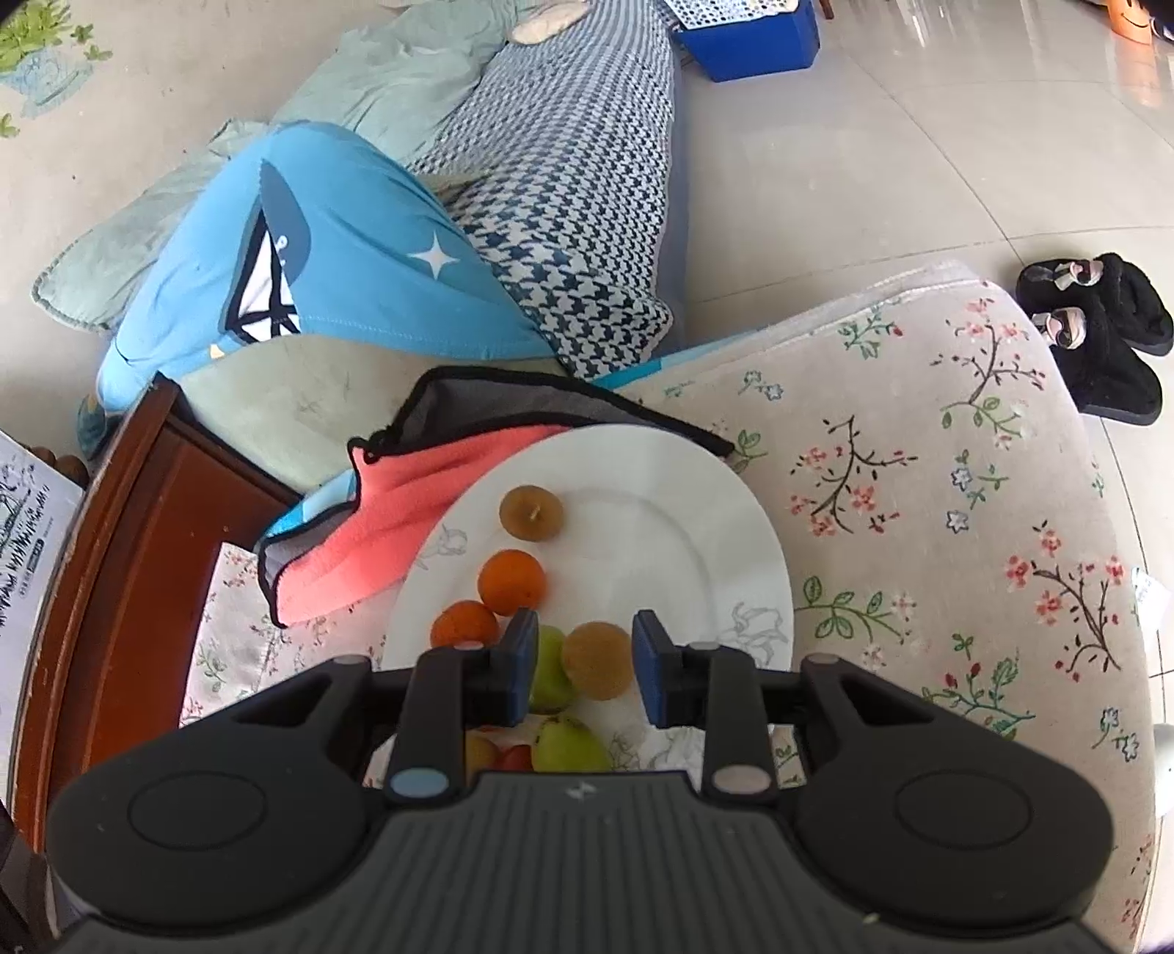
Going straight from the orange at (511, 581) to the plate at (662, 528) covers 6.8 centimeters.
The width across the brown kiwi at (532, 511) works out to 2.9 centimeters.
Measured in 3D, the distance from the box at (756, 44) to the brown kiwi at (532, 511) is 154.7 centimeters.
